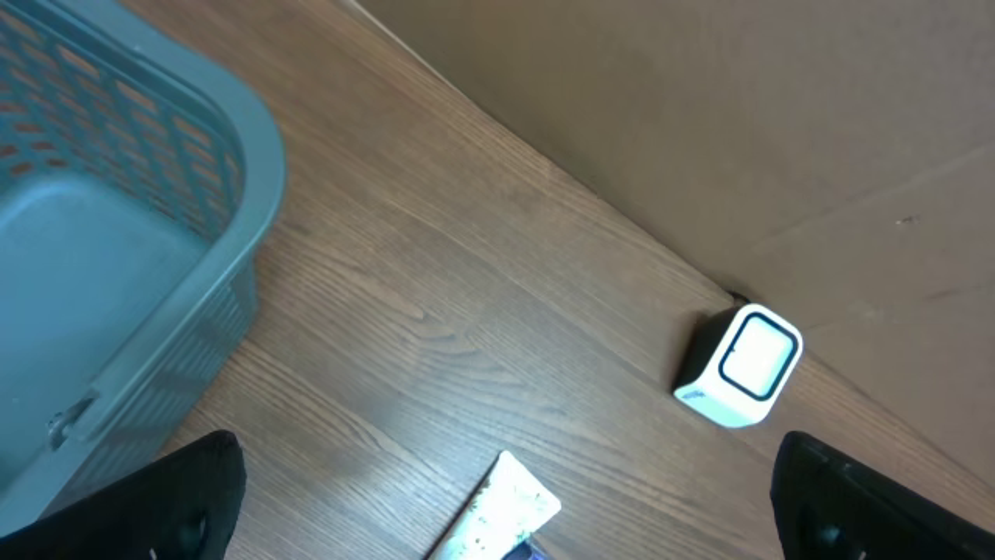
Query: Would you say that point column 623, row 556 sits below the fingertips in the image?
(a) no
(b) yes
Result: b
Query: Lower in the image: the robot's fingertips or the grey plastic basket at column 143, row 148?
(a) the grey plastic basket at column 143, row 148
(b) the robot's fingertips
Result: b
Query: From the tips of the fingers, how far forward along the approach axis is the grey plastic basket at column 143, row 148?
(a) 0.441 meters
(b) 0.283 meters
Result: b
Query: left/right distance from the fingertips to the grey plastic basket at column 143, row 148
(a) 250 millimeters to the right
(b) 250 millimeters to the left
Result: b
